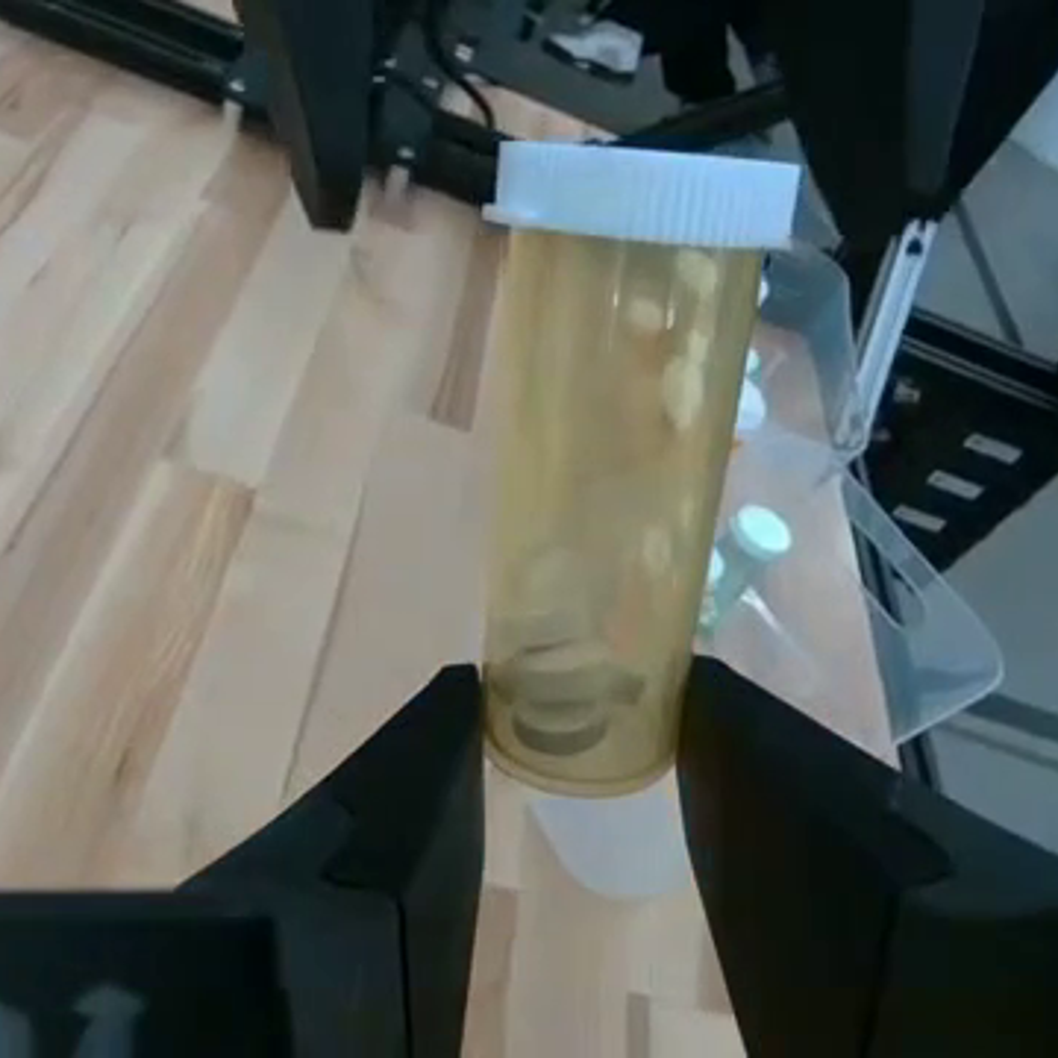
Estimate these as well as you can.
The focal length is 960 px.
(1) Longest side of the white cap at column 580, row 189 — how long, in cm? Digits only.
Solution: 2.5
(2) What's the distance from my viewpoint to the pale yellowish bottle at column 645, row 230, in cm? Digits only.
Solution: 7.8
